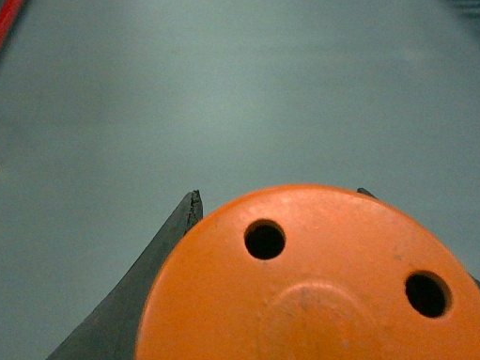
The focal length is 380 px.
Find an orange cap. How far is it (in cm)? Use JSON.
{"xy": [322, 285], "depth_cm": 6.9}
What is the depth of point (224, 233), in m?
0.076
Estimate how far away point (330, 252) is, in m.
0.072
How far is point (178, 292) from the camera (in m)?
0.071
